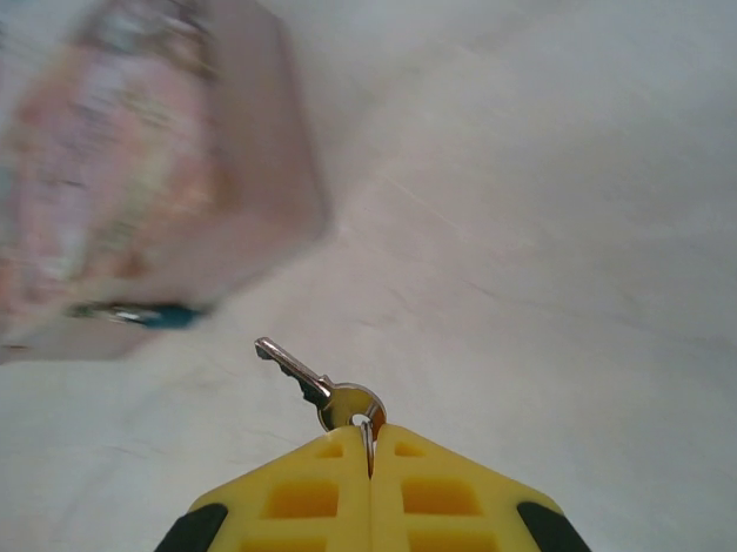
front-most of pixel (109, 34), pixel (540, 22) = Pixel (540, 22).
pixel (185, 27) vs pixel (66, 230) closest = Pixel (185, 27).
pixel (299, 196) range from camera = 24.2 cm.
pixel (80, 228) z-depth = 24.2 cm.
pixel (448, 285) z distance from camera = 21.3 cm.
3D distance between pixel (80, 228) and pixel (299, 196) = 11.8 cm.
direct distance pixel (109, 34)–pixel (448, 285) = 23.4 cm.
